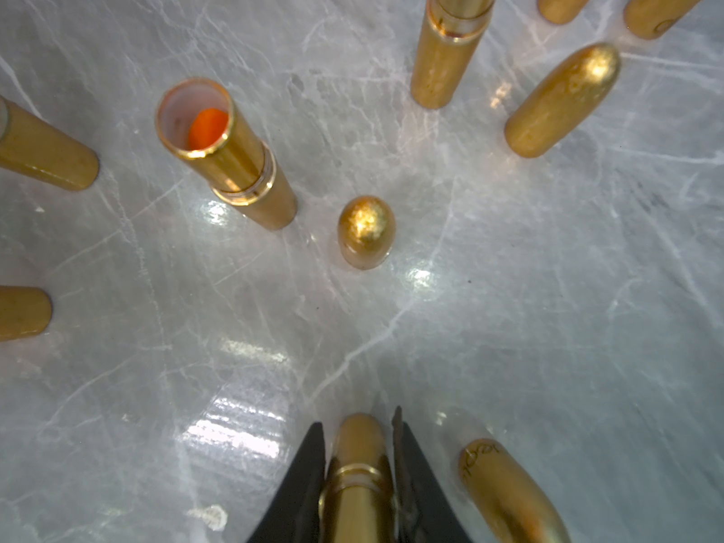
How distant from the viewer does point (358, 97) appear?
0.124m

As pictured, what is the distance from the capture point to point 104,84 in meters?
0.124

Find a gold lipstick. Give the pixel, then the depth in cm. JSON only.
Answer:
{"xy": [360, 451], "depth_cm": 8.6}

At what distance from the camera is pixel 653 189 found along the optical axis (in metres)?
0.121

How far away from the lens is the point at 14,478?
0.364 ft

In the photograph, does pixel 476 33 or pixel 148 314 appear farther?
pixel 148 314

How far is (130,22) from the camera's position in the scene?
12.7 cm

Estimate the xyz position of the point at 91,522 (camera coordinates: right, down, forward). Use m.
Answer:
(-0.097, 0.084, 0.110)

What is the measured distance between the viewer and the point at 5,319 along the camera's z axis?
0.101 metres

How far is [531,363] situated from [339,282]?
0.254 ft

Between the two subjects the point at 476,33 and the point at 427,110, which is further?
the point at 427,110

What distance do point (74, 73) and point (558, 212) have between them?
0.205 meters

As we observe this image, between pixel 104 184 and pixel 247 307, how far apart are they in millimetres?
75

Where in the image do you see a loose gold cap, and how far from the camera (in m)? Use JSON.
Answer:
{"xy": [507, 489], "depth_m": 0.089}

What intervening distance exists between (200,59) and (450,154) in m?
0.110

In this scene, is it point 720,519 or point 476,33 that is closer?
point 476,33

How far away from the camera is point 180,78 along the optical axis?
12.4cm

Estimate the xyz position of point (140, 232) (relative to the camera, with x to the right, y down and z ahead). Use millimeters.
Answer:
(-87, -14, 119)

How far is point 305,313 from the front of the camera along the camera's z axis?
116 millimetres
